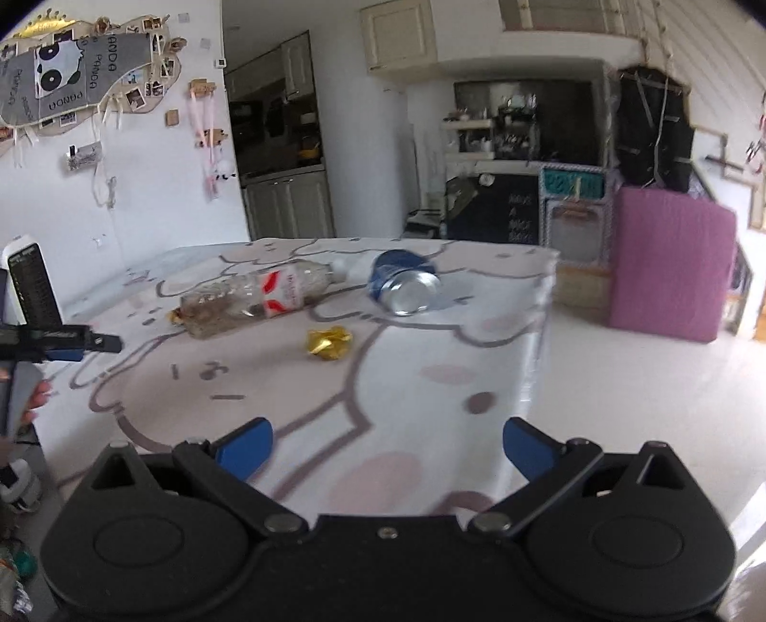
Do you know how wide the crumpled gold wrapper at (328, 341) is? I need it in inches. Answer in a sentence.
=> The span of the crumpled gold wrapper at (328, 341) from edge to edge is 1.8 in.
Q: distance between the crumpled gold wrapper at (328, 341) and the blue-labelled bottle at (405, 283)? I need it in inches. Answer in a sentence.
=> The straight-line distance between the crumpled gold wrapper at (328, 341) and the blue-labelled bottle at (405, 283) is 4.1 in.
